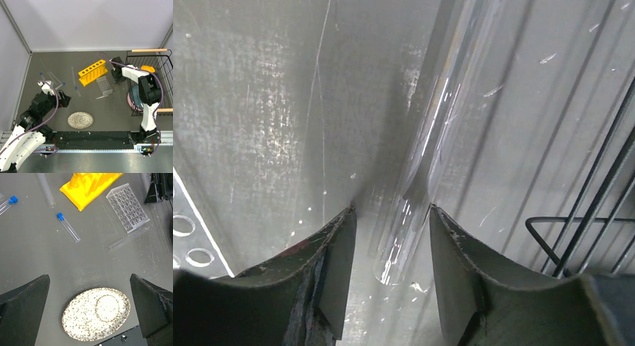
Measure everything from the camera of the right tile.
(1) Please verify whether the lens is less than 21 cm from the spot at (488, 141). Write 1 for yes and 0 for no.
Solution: 1
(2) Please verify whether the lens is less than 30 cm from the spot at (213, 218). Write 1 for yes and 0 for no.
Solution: 1
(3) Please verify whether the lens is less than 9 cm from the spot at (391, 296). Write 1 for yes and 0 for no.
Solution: 0
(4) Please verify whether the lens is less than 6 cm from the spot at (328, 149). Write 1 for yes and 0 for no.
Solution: 0
